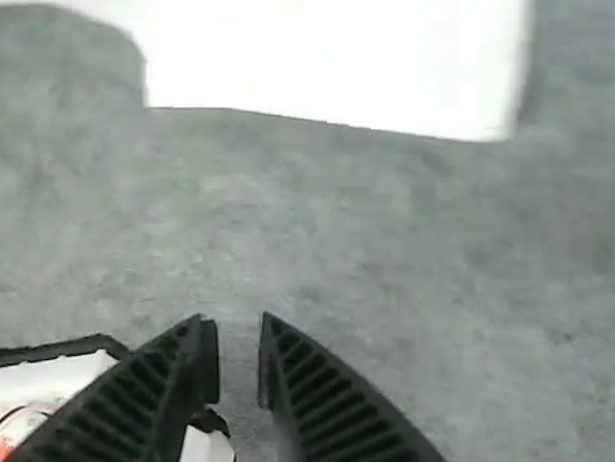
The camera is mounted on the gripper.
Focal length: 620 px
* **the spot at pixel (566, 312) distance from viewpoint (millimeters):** 195
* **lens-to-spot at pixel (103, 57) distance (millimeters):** 158
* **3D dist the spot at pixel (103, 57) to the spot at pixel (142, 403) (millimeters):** 94
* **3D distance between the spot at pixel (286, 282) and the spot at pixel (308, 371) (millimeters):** 79
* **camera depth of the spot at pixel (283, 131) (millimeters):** 167
